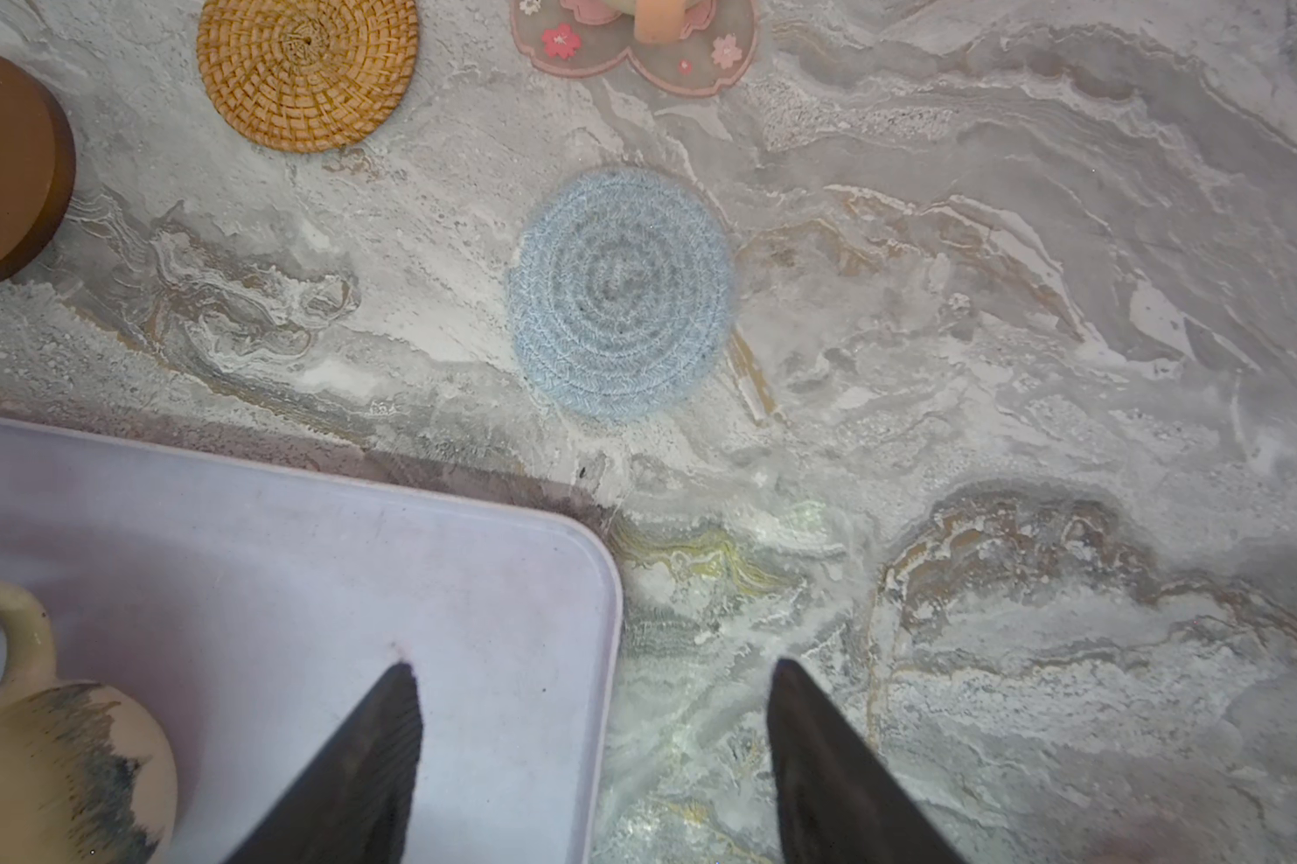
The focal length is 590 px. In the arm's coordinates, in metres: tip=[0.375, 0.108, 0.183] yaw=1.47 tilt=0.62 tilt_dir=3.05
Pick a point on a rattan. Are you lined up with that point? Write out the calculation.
Rattan: at (307, 38)
Where the gripper would land, going straight down: (588, 552)
Error right in the image: about -0.137 m
Error up in the image: about 0.222 m
Image right, in the arm's axes = (cos(yaw), sin(yaw)) = (cos(1.47), sin(1.47)) = (0.101, 0.995)
Image up, in the arm's axes = (-sin(yaw), cos(yaw)) = (-0.995, 0.101)
Move = error right * image right + error up * image up = -0.137 * (0.101, 0.995) + 0.222 * (-0.995, 0.101) = (-0.235, -0.114) m
Target = tip + move = (0.375, 0.108) + (-0.235, -0.114) = (0.140, -0.006) m
Distance to move = sqrt((-0.235)^2 + (-0.114)^2) = 0.261 m
Lined up (within 0.02 m)? 0.261 >= 0.02, so no
